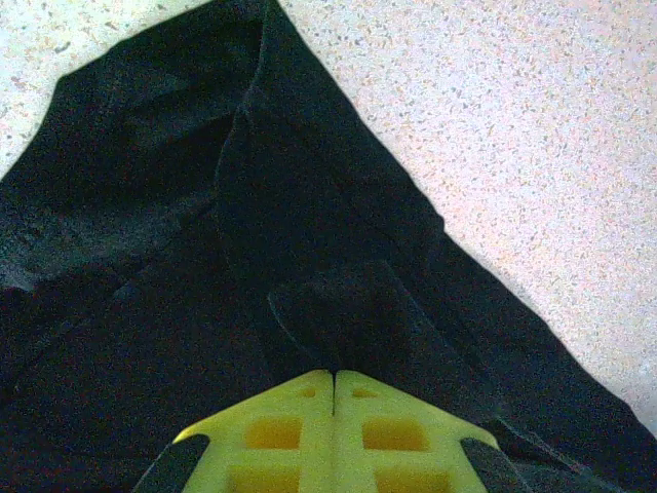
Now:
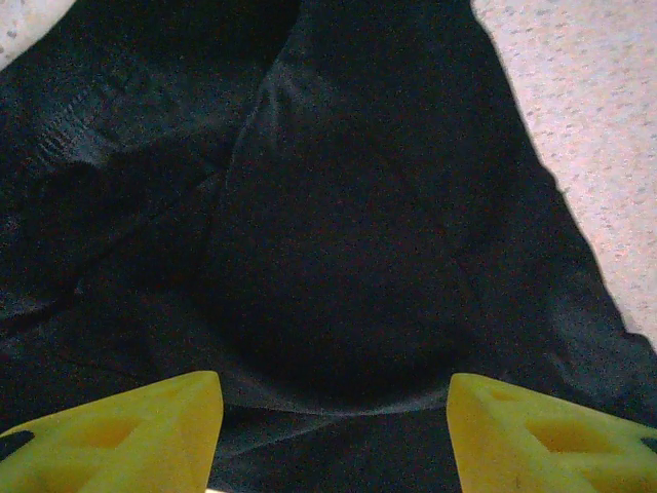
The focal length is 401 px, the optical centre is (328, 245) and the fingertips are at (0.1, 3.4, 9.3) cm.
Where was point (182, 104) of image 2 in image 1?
[90, 239]
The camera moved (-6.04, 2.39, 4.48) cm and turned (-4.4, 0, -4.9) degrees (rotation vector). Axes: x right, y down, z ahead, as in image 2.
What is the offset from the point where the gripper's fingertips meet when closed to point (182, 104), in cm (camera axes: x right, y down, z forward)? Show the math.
Match in image 1: (90, 239)
Lens distortion: small
With the camera's turn undone = (90, 239) rotated by (4.4, 0, 4.9) degrees = (91, 188)
Parallax in x = 91 - 182 = -91 px
Pixels from centre = 91 - 328 = -237 px
Depth = (focal length * move right - pixels from centre * move ahead) / parallax = (401 * (-6.04) - (-237) * 4.48) / (-91) = (-2422.04 - (-1061.76)) / (-91) = -1360.28 / (-91) = 14.9 cm
Right of the camera = (x - centre x) * depth / focal length = (182 - 328) * 14.9 / 401 = -5.4 cm
Down from the camera = (y - centre y) * depth / focal length = (104 - 245) * 14.9 / 401 = -5.2 cm
From the fingertips = (right, down, depth) - fingertips = (-5.4, -5.2, 14.9) - (0.1, 3.4, 9.3) = (-5.5, -8.6, 5.6) cm
Between the fingers? no
